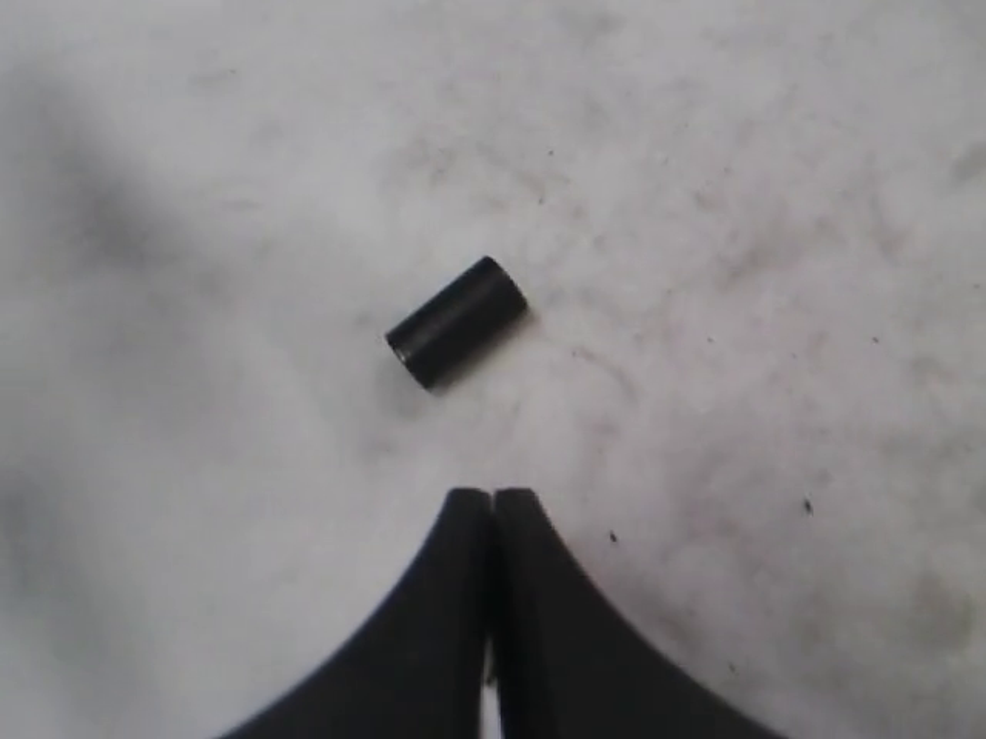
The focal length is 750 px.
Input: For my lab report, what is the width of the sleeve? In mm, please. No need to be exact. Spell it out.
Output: Nineteen millimetres
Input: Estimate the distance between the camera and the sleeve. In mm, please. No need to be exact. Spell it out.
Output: One hundred eighty-six millimetres
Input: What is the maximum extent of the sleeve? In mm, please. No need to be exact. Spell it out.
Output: Thirty-four millimetres
